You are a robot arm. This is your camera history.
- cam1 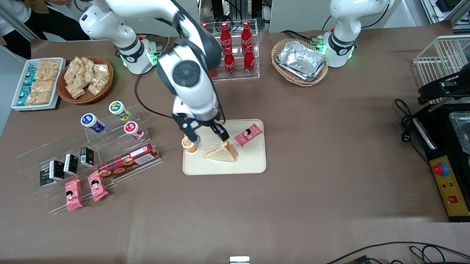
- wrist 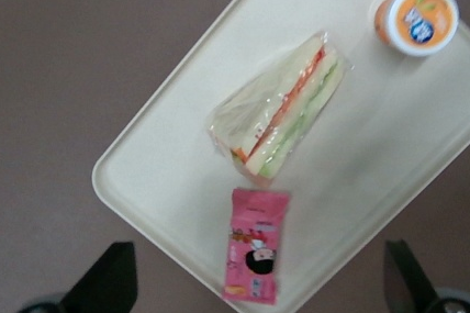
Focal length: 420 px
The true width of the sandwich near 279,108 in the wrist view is 7.5 cm.
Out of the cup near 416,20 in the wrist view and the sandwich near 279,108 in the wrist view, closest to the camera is the cup.
